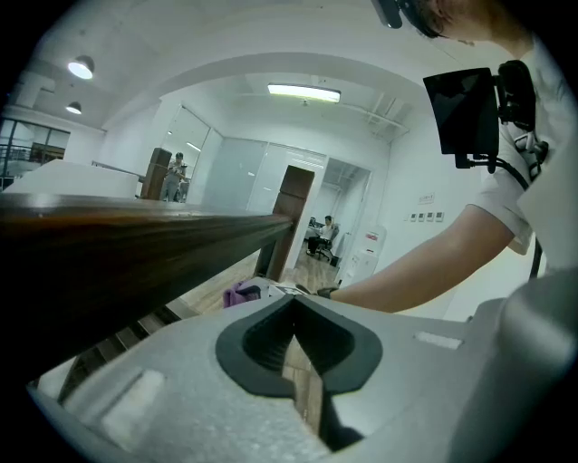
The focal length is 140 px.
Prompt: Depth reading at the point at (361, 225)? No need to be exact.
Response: 8ft

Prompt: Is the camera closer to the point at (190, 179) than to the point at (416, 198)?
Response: no

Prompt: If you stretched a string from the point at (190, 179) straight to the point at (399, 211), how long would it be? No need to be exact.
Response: 12ft

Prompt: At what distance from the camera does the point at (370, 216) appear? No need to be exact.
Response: 8ft

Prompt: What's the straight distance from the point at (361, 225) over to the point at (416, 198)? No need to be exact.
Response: 4ft

